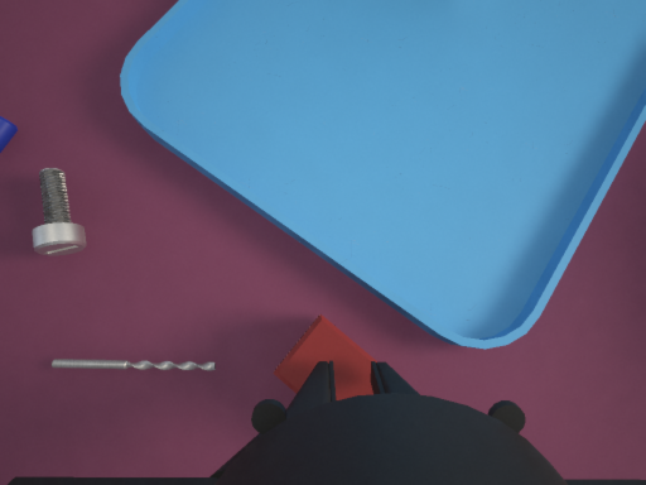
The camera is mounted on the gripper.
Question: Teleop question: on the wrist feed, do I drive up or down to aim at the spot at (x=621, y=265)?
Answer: Up

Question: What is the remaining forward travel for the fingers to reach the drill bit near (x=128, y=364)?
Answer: 16 millimetres

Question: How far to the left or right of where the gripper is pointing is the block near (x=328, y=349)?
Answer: Left by 7 millimetres

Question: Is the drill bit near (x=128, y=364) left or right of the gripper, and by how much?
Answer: Left by 76 millimetres

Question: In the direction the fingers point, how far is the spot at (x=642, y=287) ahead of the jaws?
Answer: 38 millimetres

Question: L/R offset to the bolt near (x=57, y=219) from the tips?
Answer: Left by 101 millimetres

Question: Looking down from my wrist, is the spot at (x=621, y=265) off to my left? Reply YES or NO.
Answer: NO

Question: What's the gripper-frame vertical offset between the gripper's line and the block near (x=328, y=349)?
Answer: Up by 5 millimetres

